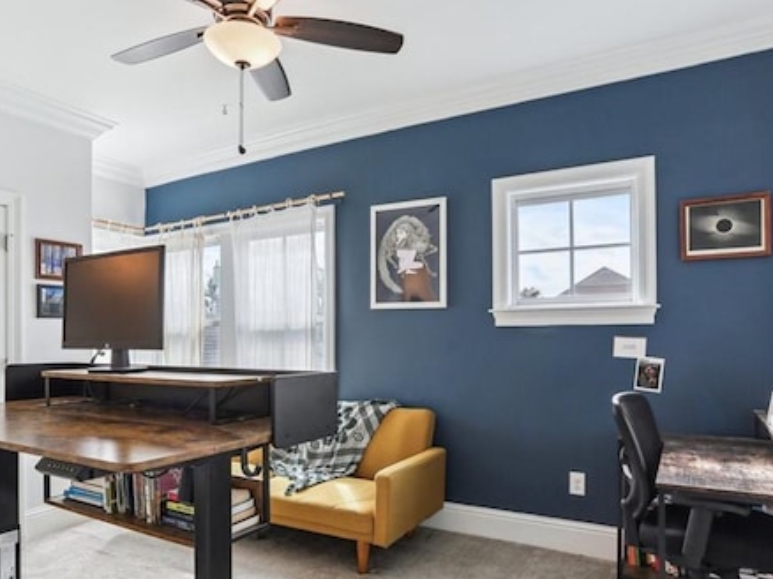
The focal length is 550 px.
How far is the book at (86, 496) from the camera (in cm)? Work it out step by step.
Edges: (64, 491), (104, 501)
Real span ≈ 12.3 cm
Span in pixels = √((104 − 64)² + (501 − 491)²) = 41 px
Distance from the camera = focal length × real span ÷ span in pixels = 550 × 12.3 ÷ 41 = 165.0 cm
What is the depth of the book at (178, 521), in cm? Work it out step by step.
Edges: (161, 521), (194, 524)
Real span ≈ 8.7 cm
Span in pixels = √((194 − 161)² + (524 − 521)²) = 33 px
Distance from the camera = focal length × real span ÷ span in pixels = 550 × 8.7 ÷ 33 = 145.0 cm
